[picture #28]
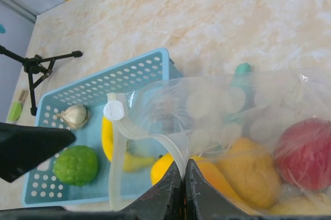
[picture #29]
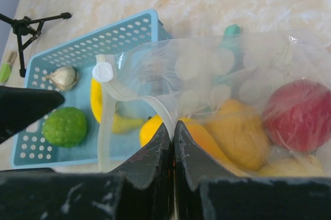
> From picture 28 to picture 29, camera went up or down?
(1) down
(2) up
(1)
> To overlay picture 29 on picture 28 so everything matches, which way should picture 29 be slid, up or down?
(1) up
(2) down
(2)
